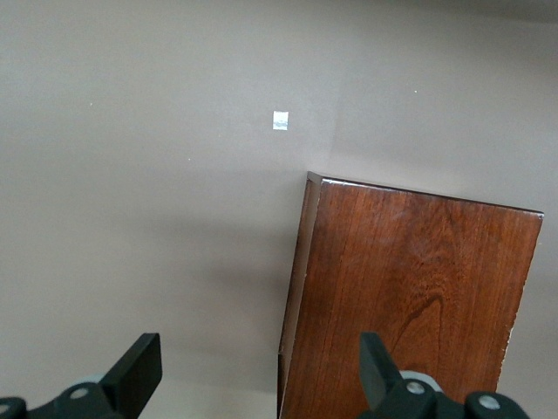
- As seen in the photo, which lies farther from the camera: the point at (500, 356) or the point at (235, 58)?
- the point at (235, 58)
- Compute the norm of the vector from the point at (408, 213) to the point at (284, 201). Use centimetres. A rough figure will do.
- roughly 25cm
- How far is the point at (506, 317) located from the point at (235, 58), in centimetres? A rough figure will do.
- roughly 53cm
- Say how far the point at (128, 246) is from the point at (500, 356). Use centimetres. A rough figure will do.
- roughly 58cm
